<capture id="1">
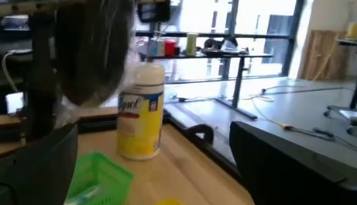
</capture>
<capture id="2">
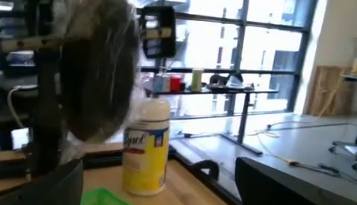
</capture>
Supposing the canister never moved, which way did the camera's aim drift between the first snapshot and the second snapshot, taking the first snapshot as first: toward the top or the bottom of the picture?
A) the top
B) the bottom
A)
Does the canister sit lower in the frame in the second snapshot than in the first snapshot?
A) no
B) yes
B)
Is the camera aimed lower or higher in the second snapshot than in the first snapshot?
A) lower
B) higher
B)
